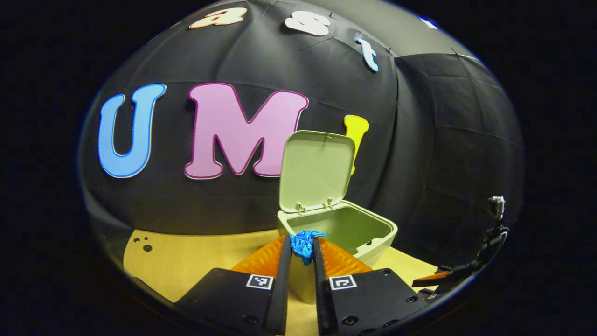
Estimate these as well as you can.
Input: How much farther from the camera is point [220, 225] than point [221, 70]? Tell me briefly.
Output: by 18.6cm
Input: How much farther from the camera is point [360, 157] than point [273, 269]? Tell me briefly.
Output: by 58.3cm
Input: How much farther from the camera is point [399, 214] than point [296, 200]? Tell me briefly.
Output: by 39.7cm
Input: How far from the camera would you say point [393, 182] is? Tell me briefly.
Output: 76.0cm or so.
